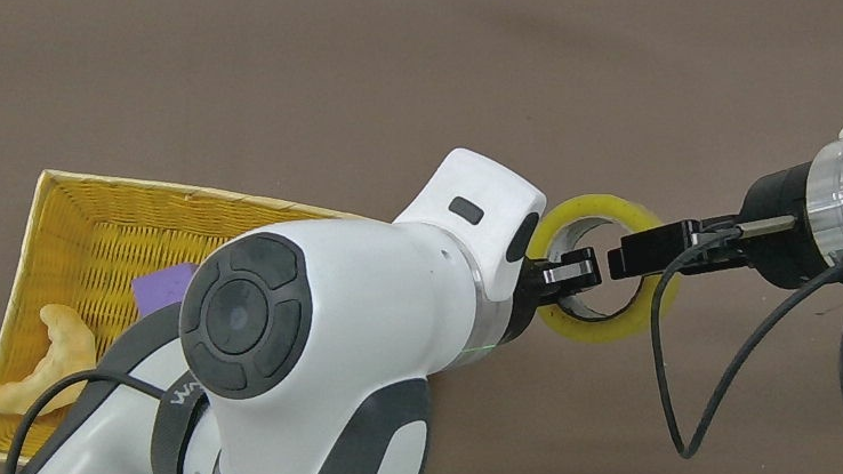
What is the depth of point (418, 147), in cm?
89.6
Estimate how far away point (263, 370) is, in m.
0.327
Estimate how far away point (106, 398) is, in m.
0.407
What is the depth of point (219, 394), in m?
0.337
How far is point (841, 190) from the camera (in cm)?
42.1
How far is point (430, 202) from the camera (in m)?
0.462
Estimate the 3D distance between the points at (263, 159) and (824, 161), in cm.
65.6
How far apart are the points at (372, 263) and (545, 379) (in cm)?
52.4
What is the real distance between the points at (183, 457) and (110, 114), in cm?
64.9
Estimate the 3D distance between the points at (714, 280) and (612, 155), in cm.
18.3
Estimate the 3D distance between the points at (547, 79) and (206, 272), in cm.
62.9
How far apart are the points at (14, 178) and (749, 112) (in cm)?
84.1
